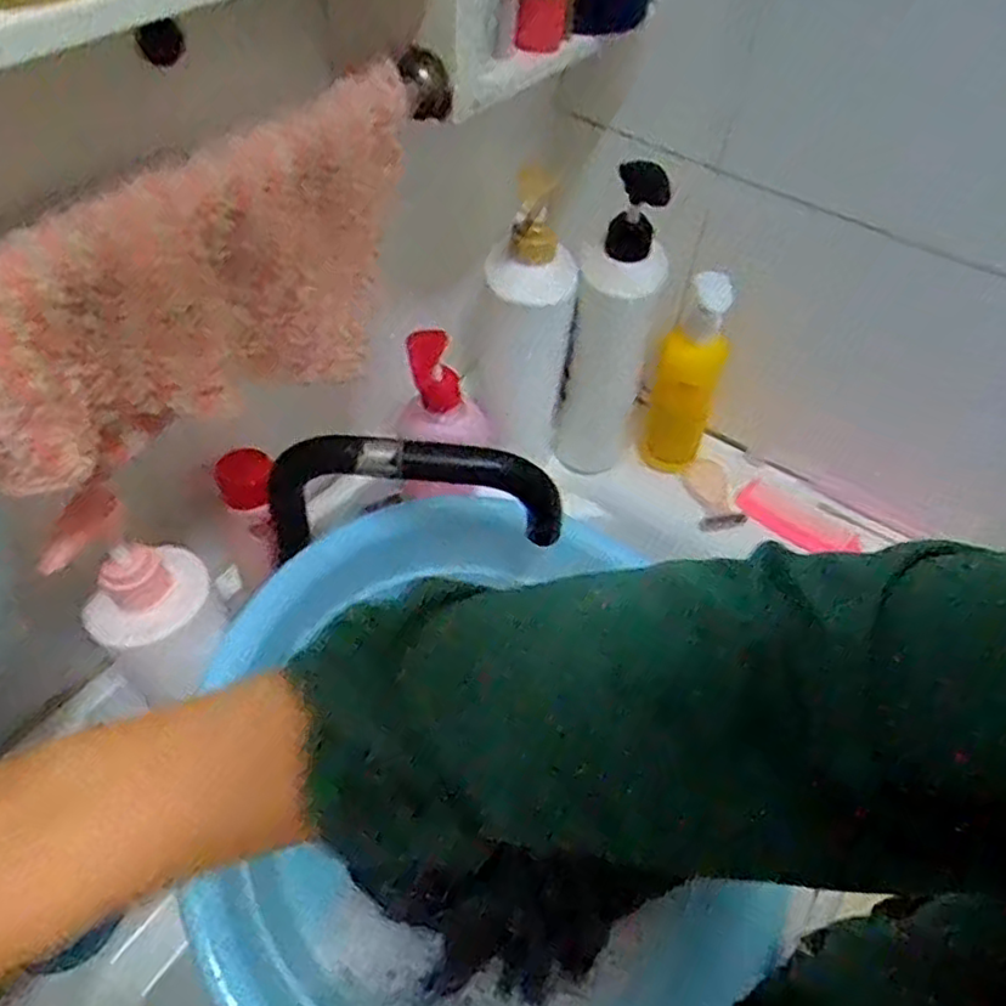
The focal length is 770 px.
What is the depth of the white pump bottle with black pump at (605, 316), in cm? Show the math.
Opposite edges: (652, 161), (574, 472)
Actual size ≈ 27.4 cm
Size in the image = √((652 − 574)² + (472 − 161)²) = 321 px
Depth = focal length × actual size / size in the image = 770 × 27.4 / 321 = 65.7 cm
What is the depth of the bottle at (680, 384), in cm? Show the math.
Opposite edges: (718, 271), (658, 470)
Actual size ≈ 18.1 cm
Size in the image = √((718 − 658)² + (470 − 271)²) = 208 px
Depth = focal length × actual size / size in the image = 770 × 18.1 / 208 = 67.0 cm
